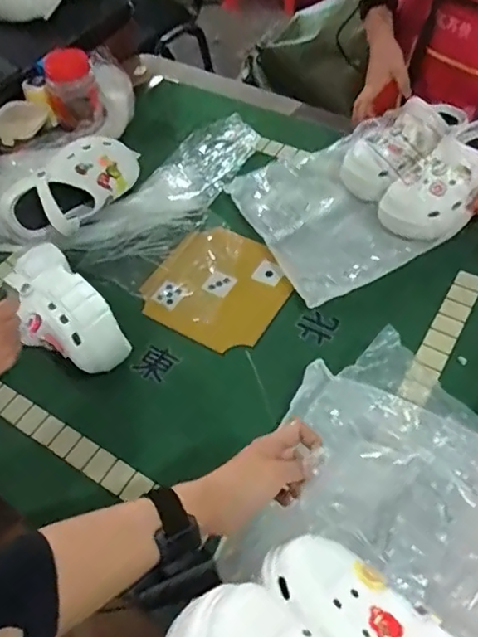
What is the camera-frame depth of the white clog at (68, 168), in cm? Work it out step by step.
Edge pixels: (14, 230), (126, 145)
Actual span across the view: about 24.1 cm
Apparent span = sqrt((126 - 14)^2 + (230 - 145)^2) = 141 px
Focal length: about 560 px
Depth = focal length * actual span / apparent span = 560 * 24.1 / 141 = 95.7 cm
